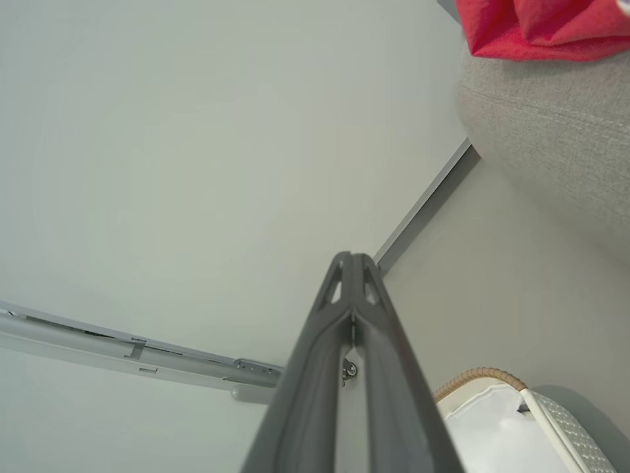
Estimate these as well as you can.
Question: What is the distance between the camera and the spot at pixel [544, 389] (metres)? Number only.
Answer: 0.422

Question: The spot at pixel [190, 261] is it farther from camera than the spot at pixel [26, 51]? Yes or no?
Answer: Yes.

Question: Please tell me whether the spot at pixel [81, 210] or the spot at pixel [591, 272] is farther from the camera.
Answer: spot at pixel [81, 210]

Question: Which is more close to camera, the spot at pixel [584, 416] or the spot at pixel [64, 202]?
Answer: spot at pixel [584, 416]

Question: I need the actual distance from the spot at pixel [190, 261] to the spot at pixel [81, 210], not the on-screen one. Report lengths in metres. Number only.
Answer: 0.225

